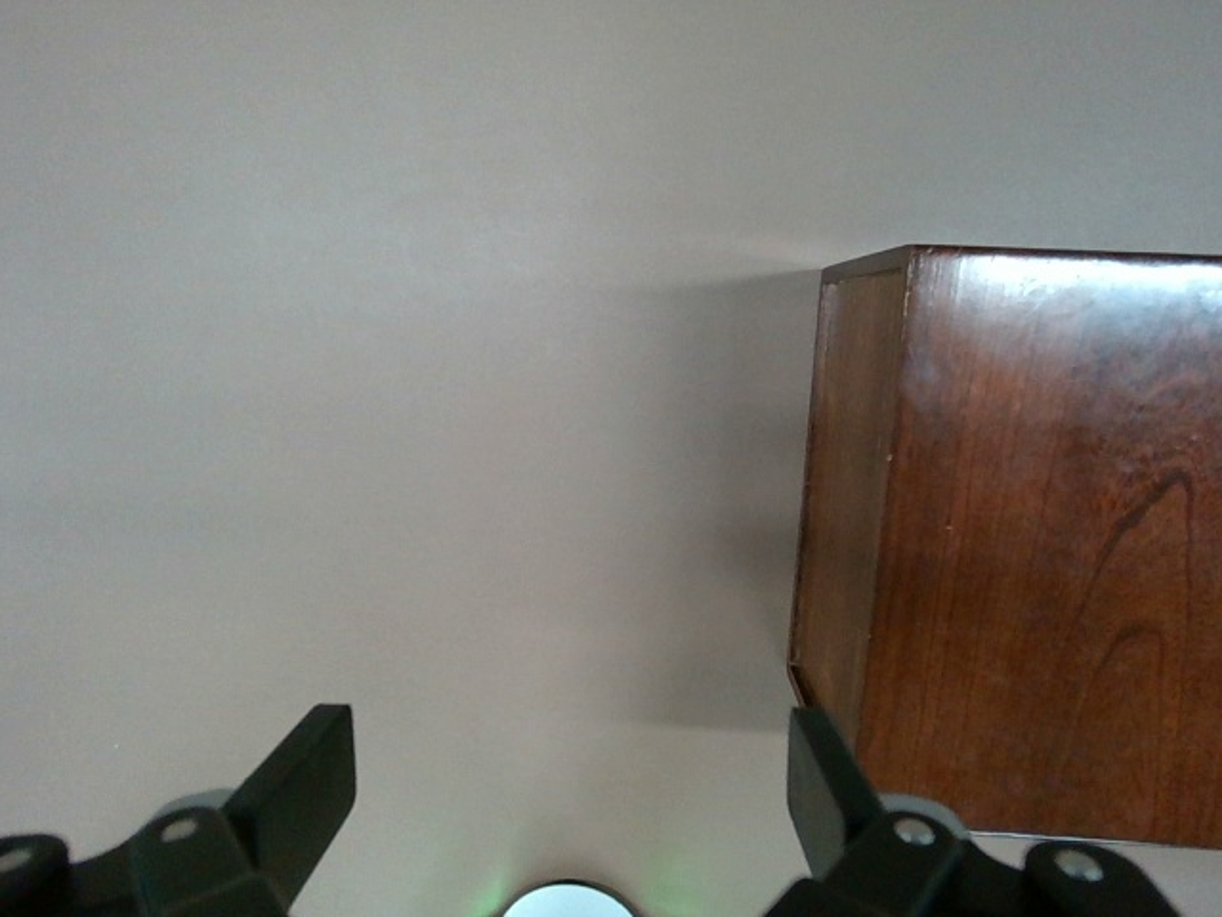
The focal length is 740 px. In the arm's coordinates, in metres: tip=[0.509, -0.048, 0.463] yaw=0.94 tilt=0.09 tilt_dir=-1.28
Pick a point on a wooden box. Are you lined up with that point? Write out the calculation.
Wooden box: at (1007, 635)
Going straight down, the gripper lands at: (635, 452)
Error right in the image ≈ 0.218 m
Error up in the image ≈ -0.078 m
Image right, in the arm's axes = (cos(yaw), sin(yaw)) = (cos(0.94), sin(0.94)) = (0.590, 0.808)
Image up, in the arm's axes = (-sin(yaw), cos(yaw)) = (-0.808, 0.590)
Move = error right × image right + error up × image up = 0.218 × (0.590, 0.808) + (-0.078) × (-0.808, 0.590) = (0.192, 0.130) m
Target = tip + move = (0.509, -0.048) + (0.192, 0.130) = (0.701, 0.082) m
Length of the move = √(0.192² + 0.130²) = 0.232 m
Lined up (within 0.02 m)? 0.232 ≥ 0.02, so no
